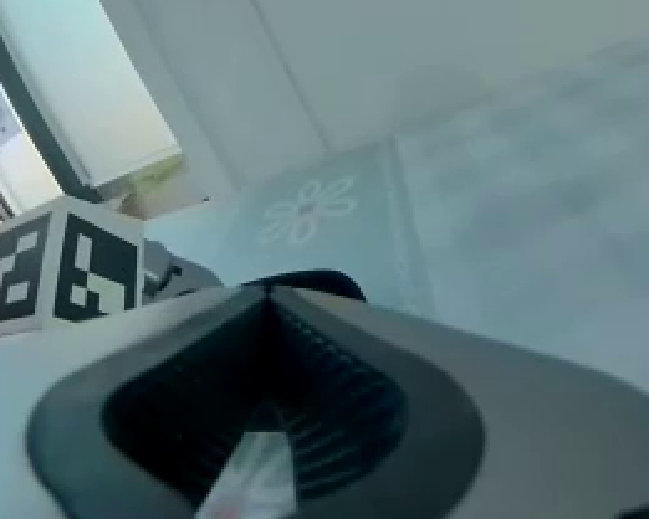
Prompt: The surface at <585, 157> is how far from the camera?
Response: approximately 12.9 inches

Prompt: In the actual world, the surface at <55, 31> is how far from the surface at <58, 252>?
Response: approximately 61.0 inches

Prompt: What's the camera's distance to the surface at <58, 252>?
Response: approximately 5.9 inches

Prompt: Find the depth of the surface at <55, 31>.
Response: approximately 41.7 inches

